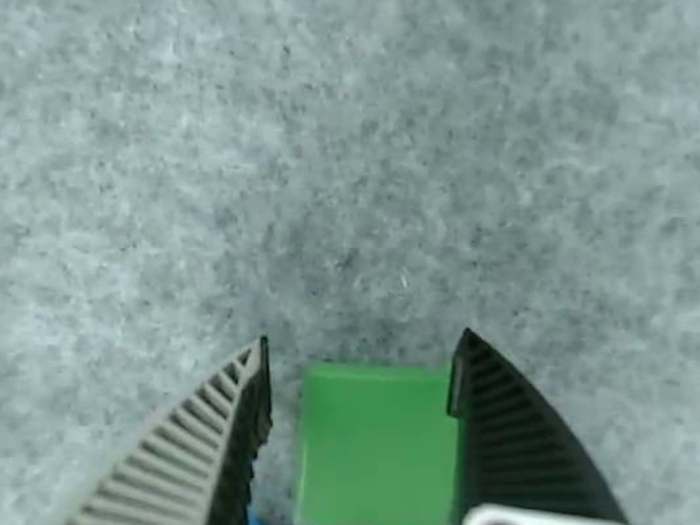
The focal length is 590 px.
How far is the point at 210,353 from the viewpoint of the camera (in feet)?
0.432

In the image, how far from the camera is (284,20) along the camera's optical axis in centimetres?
12.8

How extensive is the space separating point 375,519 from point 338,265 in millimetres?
57

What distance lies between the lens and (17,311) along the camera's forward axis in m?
0.123

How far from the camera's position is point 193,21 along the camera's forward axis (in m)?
0.124

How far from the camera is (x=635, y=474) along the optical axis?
0.158 meters

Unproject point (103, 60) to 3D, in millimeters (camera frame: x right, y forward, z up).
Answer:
(-51, 121, 41)

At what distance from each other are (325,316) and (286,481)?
40 millimetres

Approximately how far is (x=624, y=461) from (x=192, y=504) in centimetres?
12.2

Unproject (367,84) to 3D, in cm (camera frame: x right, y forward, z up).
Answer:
(0.4, 13.2, 3.9)

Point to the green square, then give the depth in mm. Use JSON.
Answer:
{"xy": [376, 448], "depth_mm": 131}

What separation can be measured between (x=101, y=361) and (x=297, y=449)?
0.047m

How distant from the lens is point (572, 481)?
0.089 metres

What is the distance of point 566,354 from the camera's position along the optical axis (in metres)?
0.149

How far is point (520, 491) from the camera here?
88 millimetres
